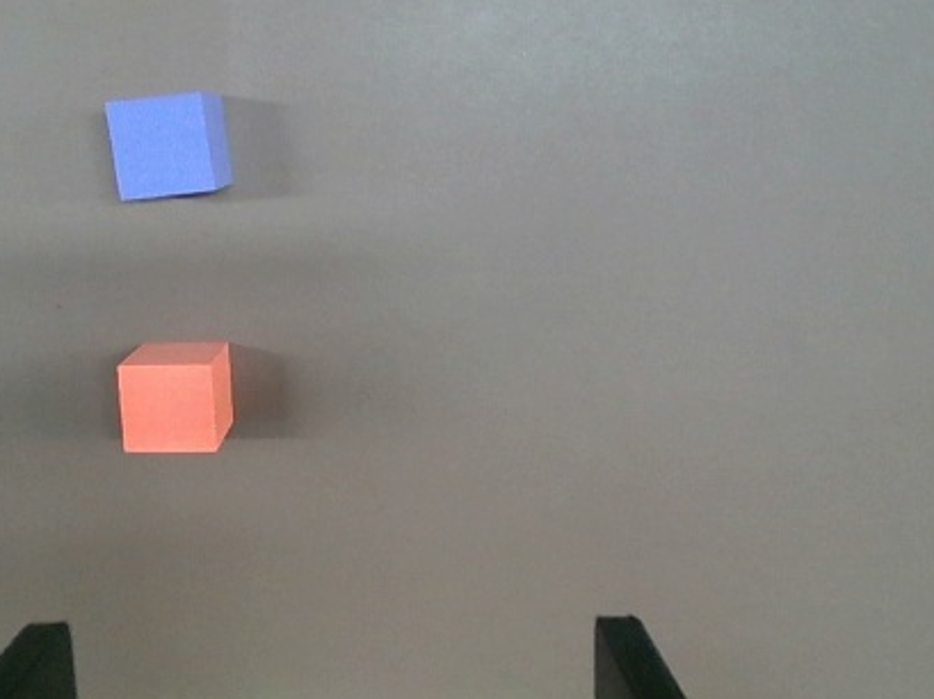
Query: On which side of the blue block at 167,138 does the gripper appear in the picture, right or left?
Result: Right.
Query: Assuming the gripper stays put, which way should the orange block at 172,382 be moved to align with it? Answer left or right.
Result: Right.
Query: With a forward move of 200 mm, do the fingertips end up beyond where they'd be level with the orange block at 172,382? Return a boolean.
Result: False
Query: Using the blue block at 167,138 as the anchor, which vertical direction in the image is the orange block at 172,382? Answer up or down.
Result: Down.
